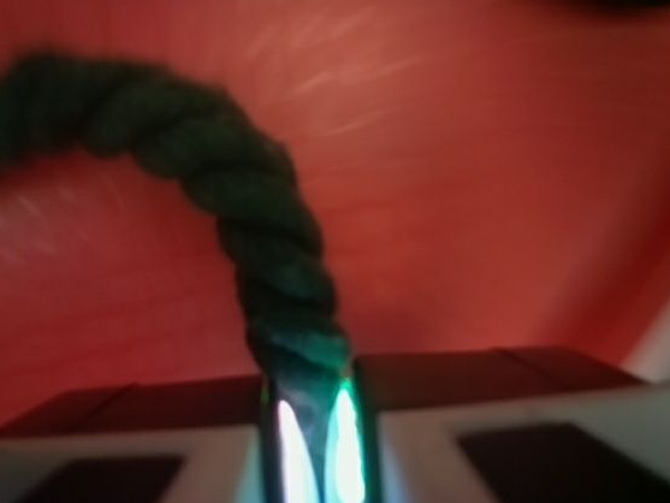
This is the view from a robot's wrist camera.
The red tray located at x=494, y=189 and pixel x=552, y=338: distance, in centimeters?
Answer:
Measured point to point, the red tray located at x=494, y=189 and pixel x=552, y=338 are 4.2 cm apart.
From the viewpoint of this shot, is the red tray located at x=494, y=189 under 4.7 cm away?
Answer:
nope
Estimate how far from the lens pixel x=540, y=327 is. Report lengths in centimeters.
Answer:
From where the picture was taken, pixel x=540, y=327 is about 9.5 cm away.
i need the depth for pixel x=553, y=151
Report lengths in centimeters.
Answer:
From the lens, pixel x=553, y=151 is about 8.4 cm away.
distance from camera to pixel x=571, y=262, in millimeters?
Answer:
Pixel x=571, y=262 sits 93 mm from the camera.
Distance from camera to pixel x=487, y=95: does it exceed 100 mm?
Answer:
nope
